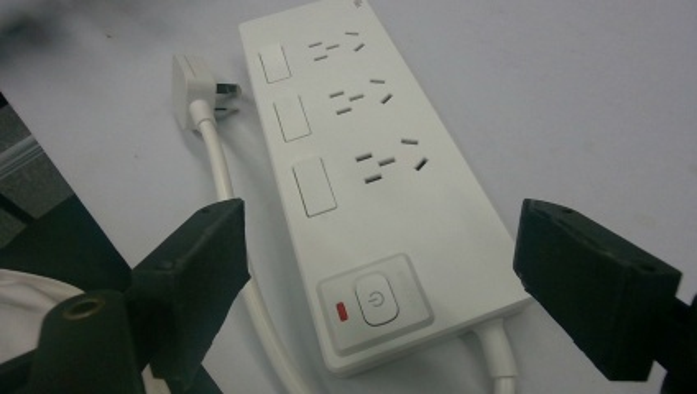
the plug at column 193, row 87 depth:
0.190 m
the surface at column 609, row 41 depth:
0.224 m
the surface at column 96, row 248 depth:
0.267 m
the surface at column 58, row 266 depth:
0.264 m
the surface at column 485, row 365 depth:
0.144 m
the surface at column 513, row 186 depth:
0.182 m
